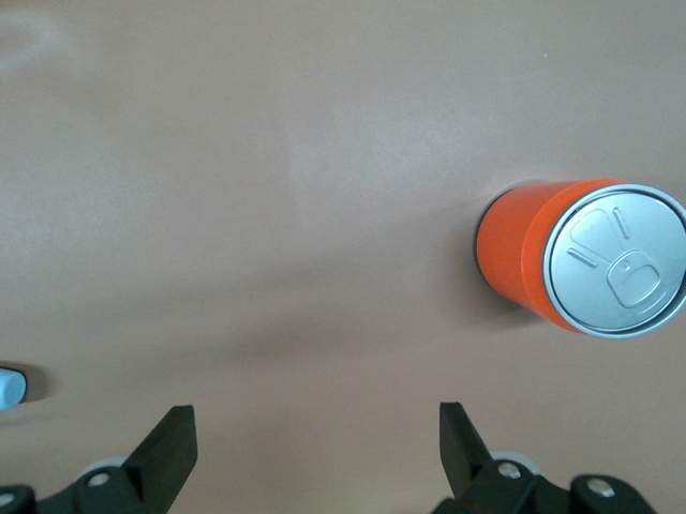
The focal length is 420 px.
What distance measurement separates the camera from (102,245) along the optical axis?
63.2 cm

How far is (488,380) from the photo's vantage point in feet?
2.185

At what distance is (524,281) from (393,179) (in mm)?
242

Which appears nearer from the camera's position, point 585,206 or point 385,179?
point 585,206

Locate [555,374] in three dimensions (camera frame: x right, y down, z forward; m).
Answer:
(0.339, 0.187, 0.665)

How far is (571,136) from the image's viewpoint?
2.002 feet

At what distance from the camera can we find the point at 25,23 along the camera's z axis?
587 millimetres

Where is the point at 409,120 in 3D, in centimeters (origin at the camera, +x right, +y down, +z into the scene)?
(9.4, -20.3, 60.8)

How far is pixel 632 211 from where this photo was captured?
429 millimetres

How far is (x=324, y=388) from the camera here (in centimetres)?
66.7

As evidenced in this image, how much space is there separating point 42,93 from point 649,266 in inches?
32.37

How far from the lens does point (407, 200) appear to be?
625mm

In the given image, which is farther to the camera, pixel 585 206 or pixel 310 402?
pixel 310 402

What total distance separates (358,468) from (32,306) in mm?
584

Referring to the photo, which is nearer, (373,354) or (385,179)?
(385,179)

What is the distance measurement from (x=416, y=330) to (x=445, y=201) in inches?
8.05

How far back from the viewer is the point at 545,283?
0.441m
